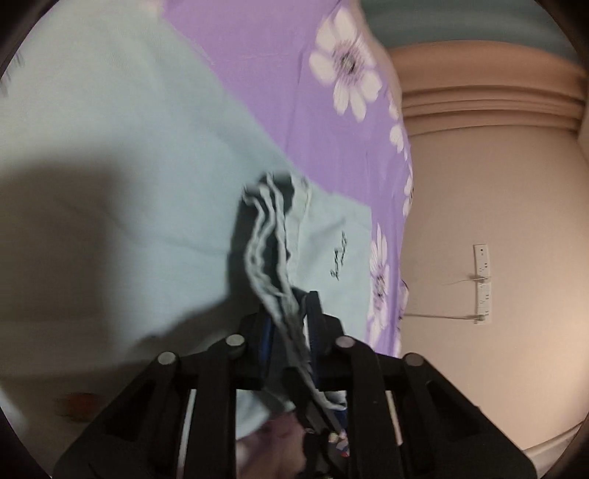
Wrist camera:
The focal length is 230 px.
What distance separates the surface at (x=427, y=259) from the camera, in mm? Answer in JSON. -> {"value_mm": 1058}
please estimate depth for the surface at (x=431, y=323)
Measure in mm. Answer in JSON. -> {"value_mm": 944}
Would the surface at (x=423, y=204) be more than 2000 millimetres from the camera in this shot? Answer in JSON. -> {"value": false}
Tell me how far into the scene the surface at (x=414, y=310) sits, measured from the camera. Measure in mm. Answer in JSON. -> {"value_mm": 1016}
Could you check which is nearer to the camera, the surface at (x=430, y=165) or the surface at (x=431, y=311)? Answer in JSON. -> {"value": "surface at (x=431, y=311)"}
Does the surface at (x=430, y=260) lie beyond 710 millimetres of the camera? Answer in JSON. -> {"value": true}
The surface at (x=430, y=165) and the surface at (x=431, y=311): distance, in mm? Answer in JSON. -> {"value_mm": 893}
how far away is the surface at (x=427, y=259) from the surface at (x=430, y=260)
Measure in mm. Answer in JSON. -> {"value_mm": 19}
